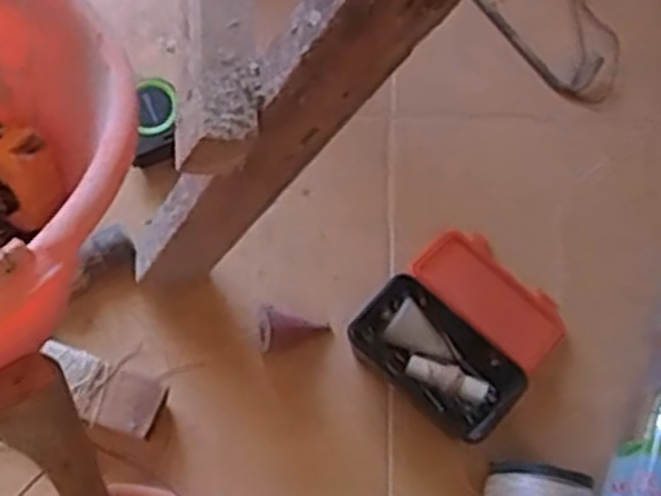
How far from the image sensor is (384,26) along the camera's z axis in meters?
0.459

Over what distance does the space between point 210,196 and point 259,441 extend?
24.1cm

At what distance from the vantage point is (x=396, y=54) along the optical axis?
0.490 m

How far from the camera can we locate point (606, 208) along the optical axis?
860 millimetres

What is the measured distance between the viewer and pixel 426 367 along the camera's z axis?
0.747 metres

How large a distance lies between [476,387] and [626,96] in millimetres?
358

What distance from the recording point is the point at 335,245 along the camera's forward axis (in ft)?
2.689

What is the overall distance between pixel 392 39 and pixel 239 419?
396mm

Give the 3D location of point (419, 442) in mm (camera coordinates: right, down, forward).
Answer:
(77, 172, 754)

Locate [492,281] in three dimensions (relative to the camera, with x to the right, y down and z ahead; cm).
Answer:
(14.7, 3.3, 81.1)

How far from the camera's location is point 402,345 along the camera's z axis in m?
0.760

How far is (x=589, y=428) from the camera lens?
0.743 metres

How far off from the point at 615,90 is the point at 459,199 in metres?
0.207

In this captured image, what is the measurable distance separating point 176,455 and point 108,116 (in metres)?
0.389

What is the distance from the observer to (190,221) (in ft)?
2.151

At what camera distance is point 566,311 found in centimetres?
81.6

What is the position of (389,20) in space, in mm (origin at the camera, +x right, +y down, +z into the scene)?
(28, -114, 455)
